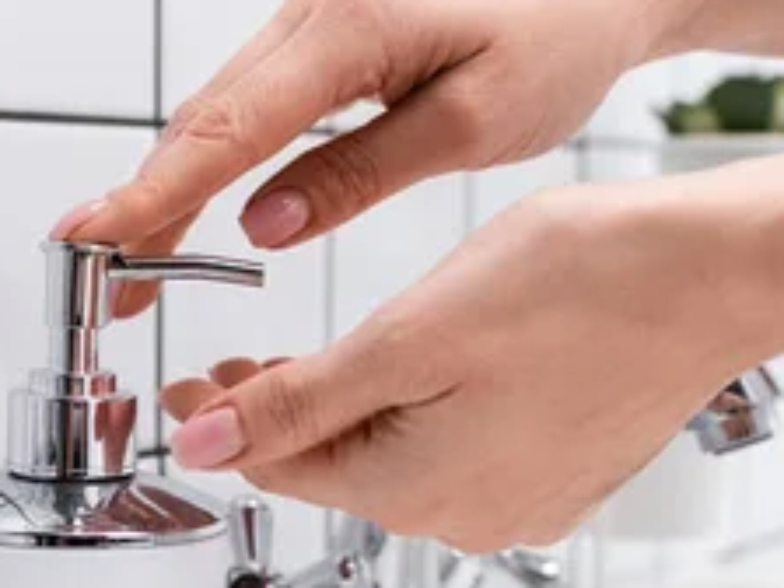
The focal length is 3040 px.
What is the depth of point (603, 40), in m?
0.829
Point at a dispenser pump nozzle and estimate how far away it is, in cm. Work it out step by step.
Position in the image: (75, 376)
Opposite edges: (36, 477), (141, 260)
Apparent size = sqrt((141 - 36)^2 + (477 - 260)^2) = 241 px
Physical size: about 5.7 cm
Depth = focal length * physical size / apparent size = 3040 * 5.7 / 241 = 71.9 cm
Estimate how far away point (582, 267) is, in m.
0.671
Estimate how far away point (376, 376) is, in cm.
67.5
